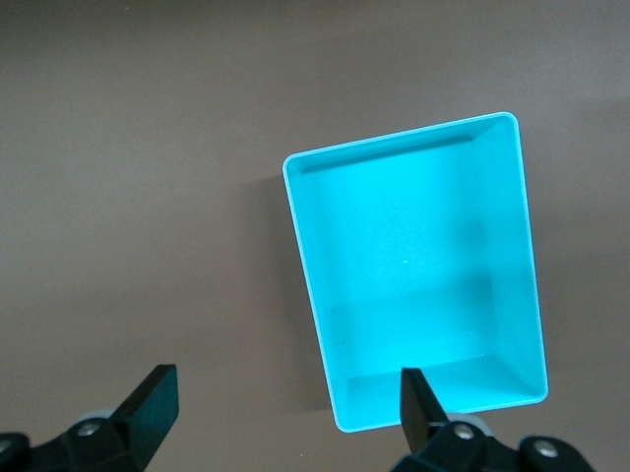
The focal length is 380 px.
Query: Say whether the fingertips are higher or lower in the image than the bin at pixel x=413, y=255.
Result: lower
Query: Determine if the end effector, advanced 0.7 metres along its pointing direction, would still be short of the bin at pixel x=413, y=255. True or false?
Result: false
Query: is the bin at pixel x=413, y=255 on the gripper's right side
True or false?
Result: true
